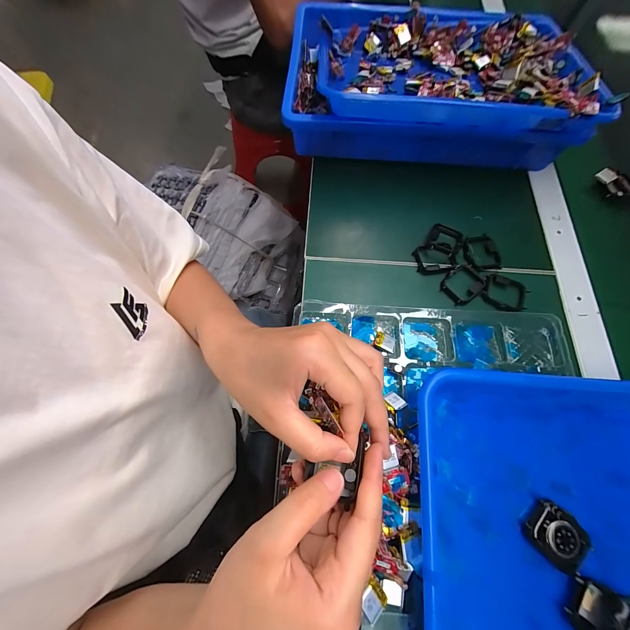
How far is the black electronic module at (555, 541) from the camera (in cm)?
21.9
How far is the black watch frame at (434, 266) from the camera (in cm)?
32.5
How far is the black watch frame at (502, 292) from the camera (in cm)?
31.2
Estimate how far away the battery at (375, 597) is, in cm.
21.4
